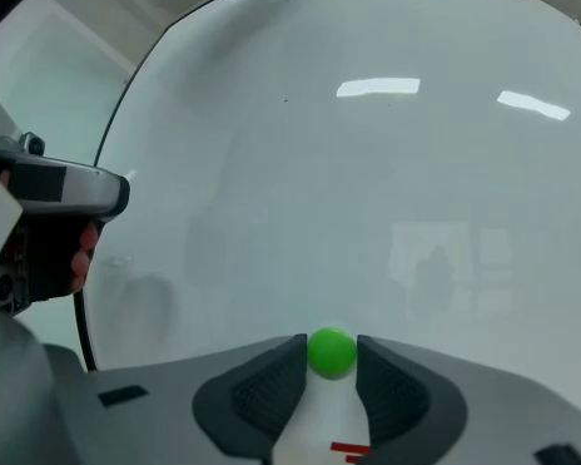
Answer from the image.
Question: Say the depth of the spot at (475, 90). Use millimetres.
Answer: 105 mm.

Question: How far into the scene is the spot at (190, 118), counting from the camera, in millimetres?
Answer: 212 mm.

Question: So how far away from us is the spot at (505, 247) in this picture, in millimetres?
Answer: 78 mm.

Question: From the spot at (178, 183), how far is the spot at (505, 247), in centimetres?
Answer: 29.1 cm.

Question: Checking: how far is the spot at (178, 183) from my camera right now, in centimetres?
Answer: 18.8 cm.

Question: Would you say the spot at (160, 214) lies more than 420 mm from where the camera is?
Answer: Nope.

